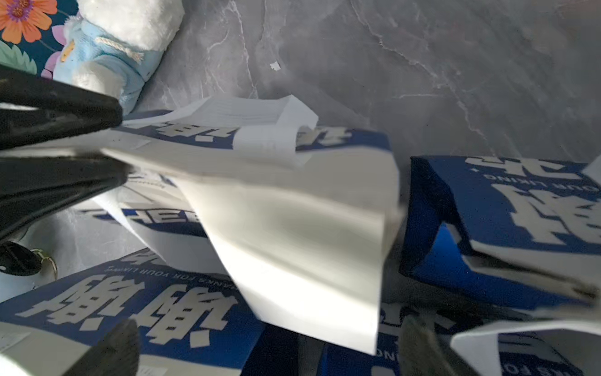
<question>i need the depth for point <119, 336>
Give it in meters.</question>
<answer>0.090</answer>
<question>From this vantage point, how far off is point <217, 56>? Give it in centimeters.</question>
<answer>39.4</answer>
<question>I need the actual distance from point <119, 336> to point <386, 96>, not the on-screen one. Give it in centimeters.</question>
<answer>32.8</answer>
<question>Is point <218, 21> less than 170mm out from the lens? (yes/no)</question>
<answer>no</answer>
